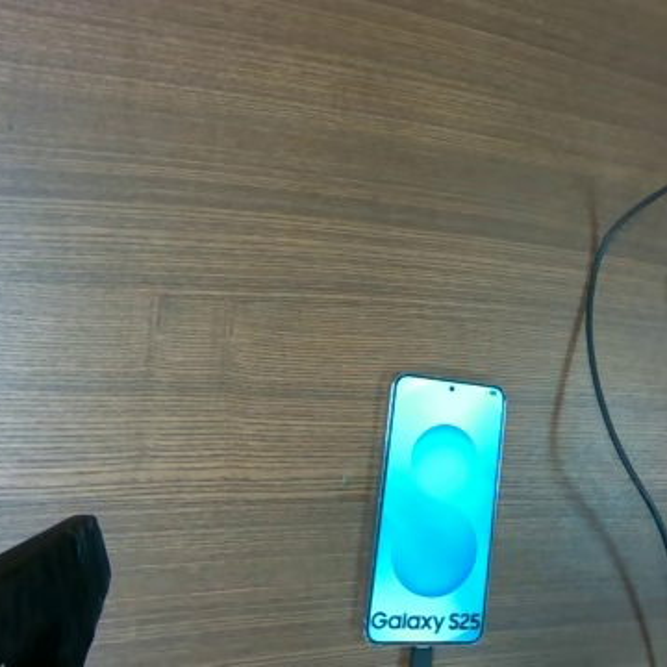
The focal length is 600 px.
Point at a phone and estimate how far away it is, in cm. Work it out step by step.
Location: (445, 423)
Opposite edges: (379, 507), (494, 519)
Size in the image = sqrt((494 - 379)^2 + (519 - 507)^2) = 116 px
Actual size ≈ 6.8 cm
Distance = focal length * actual size / size in the image = 600 * 6.8 / 116 = 35.2 cm
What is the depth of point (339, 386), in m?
0.333
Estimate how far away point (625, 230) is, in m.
0.410
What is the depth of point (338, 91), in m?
0.350
